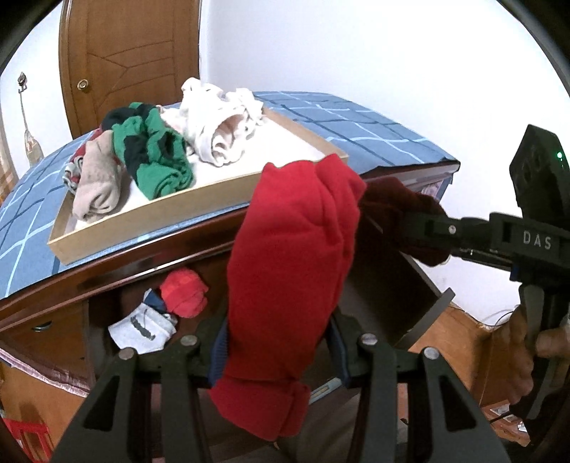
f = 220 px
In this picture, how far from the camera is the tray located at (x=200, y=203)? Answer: 15.9 centimetres
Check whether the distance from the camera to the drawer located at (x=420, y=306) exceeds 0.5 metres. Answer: no
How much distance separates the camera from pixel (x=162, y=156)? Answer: 14.3 centimetres
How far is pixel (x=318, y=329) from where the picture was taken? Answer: 8.7 centimetres
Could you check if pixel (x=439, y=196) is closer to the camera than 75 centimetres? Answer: yes
